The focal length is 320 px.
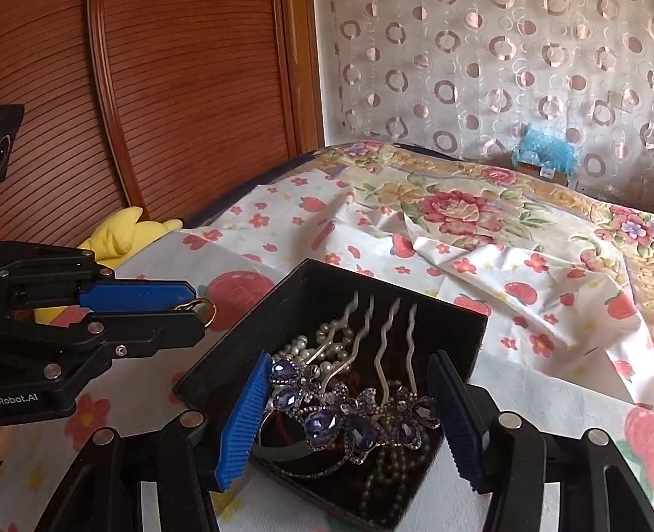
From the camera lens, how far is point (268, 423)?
0.176 m

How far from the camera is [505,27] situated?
1163 mm

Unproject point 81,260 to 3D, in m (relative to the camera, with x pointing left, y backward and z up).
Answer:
(0.133, -0.135, 0.004)

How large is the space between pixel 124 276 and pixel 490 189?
109.0 centimetres

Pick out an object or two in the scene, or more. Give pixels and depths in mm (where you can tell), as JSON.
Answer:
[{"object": "box", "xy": [228, 374]}, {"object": "purple crystal hair comb", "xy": [352, 416]}, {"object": "wooden wardrobe", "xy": [145, 84], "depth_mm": 676}]

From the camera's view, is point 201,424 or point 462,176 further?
point 462,176

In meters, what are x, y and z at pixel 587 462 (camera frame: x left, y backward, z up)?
(-0.061, -0.045, -0.047)

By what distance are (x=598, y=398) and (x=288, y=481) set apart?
8.38 inches

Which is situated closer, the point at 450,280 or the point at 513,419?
the point at 513,419

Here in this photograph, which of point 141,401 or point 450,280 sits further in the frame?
point 450,280

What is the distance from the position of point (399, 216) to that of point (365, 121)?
143.1 cm

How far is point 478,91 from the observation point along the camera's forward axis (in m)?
1.488

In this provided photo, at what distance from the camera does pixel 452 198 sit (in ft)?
3.208

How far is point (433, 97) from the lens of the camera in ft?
5.473

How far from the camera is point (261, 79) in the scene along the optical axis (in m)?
1.015

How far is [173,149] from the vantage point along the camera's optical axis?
83.7 centimetres

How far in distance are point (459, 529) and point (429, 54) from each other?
6.687 ft

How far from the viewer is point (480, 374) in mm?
191
